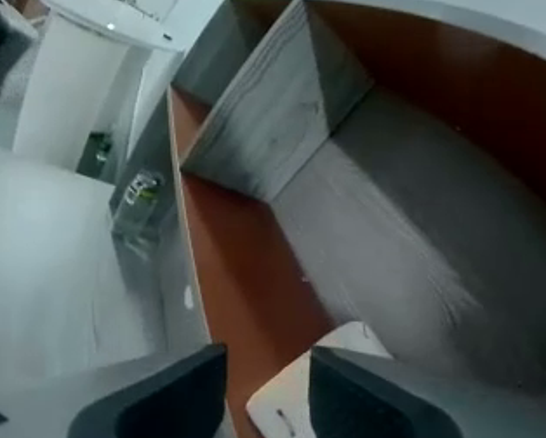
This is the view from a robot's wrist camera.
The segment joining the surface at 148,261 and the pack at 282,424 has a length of 52.5cm.
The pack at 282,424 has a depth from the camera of 11.4cm.
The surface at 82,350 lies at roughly 33.7cm from the camera.
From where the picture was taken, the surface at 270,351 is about 17.1cm away.
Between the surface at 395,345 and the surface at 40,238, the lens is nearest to the surface at 395,345.
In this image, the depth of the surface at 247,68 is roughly 21.0cm.
